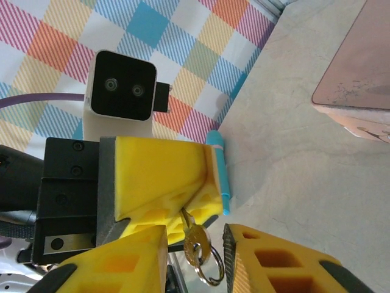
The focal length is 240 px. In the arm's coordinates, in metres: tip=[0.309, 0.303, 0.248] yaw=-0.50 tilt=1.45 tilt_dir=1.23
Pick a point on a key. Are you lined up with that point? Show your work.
Key: at (197, 249)
Where the gripper would land if it went straight down: (196, 237)
Offset right in the picture ~ -0.003 m
Offset up in the picture ~ -0.004 m
Picture right, in the arm's axes = (cos(yaw), sin(yaw)) = (cos(-0.50), sin(-0.50)) = (0.878, -0.479)
Picture up, in the arm's axes = (-sin(yaw), cos(yaw)) = (0.479, 0.878)
Move = offset right * picture right + offset up * picture up = -0.003 * (0.878, -0.479) + (-0.004) * (0.479, 0.878) = (-0.005, -0.002) m
Target = tip + move = (0.309, 0.303) + (-0.005, -0.002) = (0.304, 0.301) m
Length of the move = sqrt((-0.005)**2 + (-0.002)**2) = 0.005 m
Lined up (within 0.02 m)? 0.005 < 0.02, so yes
